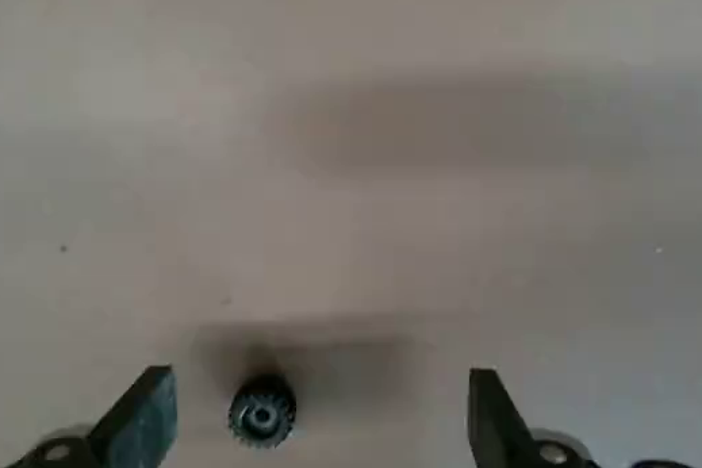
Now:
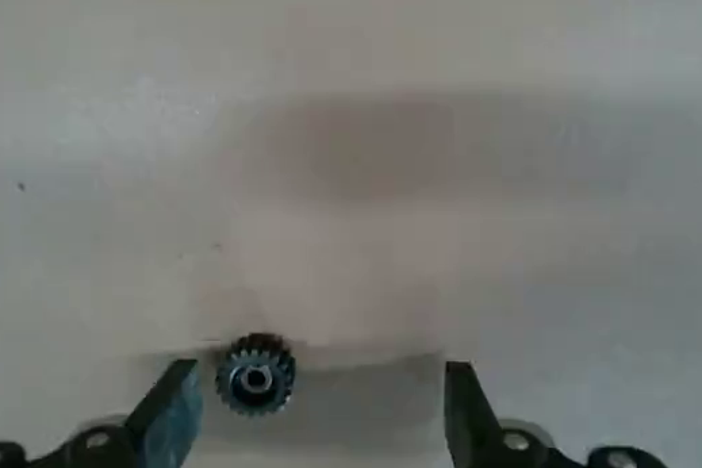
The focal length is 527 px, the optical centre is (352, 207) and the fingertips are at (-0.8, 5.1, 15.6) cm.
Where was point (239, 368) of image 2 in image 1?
[248, 407]
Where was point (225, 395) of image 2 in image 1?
[236, 430]
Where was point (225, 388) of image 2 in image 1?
[236, 424]
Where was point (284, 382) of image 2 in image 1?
[287, 419]
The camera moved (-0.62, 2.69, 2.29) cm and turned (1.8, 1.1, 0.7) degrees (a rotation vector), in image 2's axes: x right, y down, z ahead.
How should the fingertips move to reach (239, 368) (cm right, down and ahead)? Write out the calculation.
Same point in image 1: (248, 407)
Lens distortion: small
With the camera's turn undone = (248, 407) rotated by (-1.8, -1.1, -0.7) degrees = (239, 428)
Shift in y = 428 - 368 = 60 px
Pixels from centre = 428 - 207 = 221 px
Depth = (focal length × move down - pixels from centre × move ahead) / shift = (527 × 2.69 - 221 × 2.29) / 60 = (1417.63 - 506.09) / 60 = 911.54 / 60 = 15.2 cm
Right of the camera = (x - centre x) × depth / focal length = (239 - 352) × 15.2 / 527 = -3.3 cm
Down from the camera = (y - centre y) × depth / focal length = (368 - 207) × 15.2 / 527 = 4.6 cm
From the fingertips = (right, down, depth) - fingertips = (-3.3, 4.6, 15.2) - (-0.8, 5.1, 15.6) = (-2.5, -0.5, -0.4) cm
Would closing now pinch that exact spot? maybe
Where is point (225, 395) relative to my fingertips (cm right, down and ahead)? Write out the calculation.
Same point in image 1: (236, 430)
Lens distortion: small
With the camera's turn undone = (236, 430) rotated by (-1.8, -1.1, -0.7) degrees = (227, 452)
Shift in y = 452 - 395 = 57 px
Pixels from centre = 452 - 207 = 245 px
Depth = (focal length × move down - pixels from centre × move ahead) / shift = (527 × 2.69 - 245 × 2.29) / 57 = (1417.63 - 561.05) / 57 = 856.58 / 57 = 15.0 cm
Right of the camera = (x - centre x) × depth / focal length = (225 - 352) × 15.0 / 527 = -3.6 cm
Down from the camera = (y - centre y) × depth / focal length = (395 - 207) × 15.0 / 527 = 5.4 cm
From the fingertips = (right, down, depth) - fingertips = (-3.6, 5.4, 15.0) - (-0.8, 5.1, 15.6) = (-2.8, 0.3, -0.6) cm
Would closing now pinch that exact spot? maybe
